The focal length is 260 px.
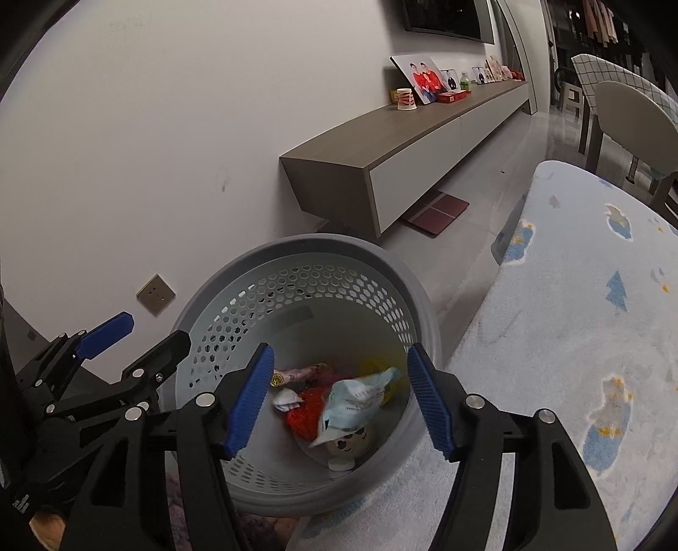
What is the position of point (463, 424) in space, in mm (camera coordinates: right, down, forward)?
(38, 41, 65)

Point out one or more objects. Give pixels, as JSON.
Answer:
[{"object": "pale blue blanket", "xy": [572, 339]}]

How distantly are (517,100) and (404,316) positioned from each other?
218.1 cm

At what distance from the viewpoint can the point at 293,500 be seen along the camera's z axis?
0.387ft

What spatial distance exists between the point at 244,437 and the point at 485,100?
1.362 metres

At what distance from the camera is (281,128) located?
0.634m

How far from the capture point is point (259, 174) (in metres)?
0.662

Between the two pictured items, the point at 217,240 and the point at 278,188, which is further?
the point at 278,188

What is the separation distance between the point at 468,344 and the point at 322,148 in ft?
2.118

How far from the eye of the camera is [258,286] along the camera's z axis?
12.02 inches

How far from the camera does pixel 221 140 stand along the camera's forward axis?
53.7cm

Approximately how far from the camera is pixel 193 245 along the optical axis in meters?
0.615

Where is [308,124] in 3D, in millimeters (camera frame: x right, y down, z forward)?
(-98, -509, 683)

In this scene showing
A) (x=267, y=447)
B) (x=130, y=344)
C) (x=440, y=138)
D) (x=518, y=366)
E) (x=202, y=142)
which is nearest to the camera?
(x=518, y=366)

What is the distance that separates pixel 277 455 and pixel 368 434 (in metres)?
0.136

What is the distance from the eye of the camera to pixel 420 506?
116 millimetres

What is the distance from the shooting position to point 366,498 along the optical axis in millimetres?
128

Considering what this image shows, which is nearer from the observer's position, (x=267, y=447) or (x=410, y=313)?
(x=410, y=313)
